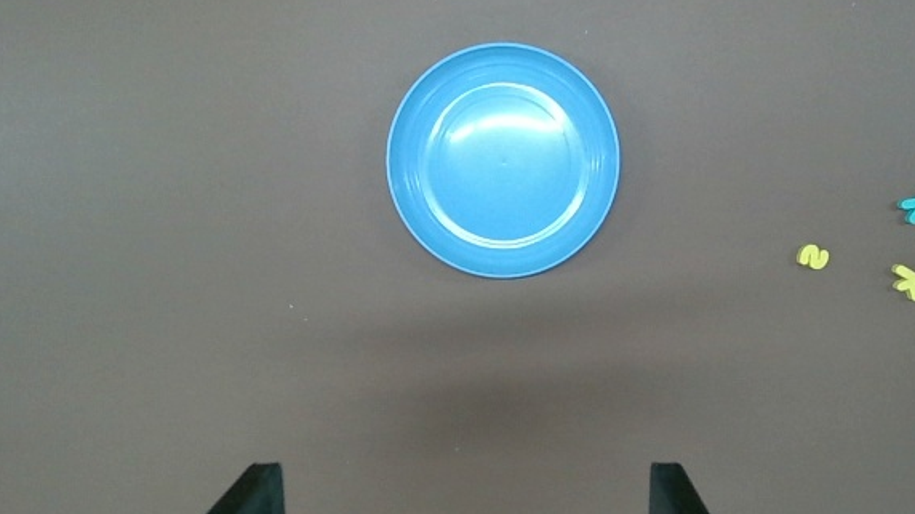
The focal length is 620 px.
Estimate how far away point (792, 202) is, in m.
0.547
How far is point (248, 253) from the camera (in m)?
0.561
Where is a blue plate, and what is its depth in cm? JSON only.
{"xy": [504, 146], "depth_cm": 54.0}
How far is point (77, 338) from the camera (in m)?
0.572
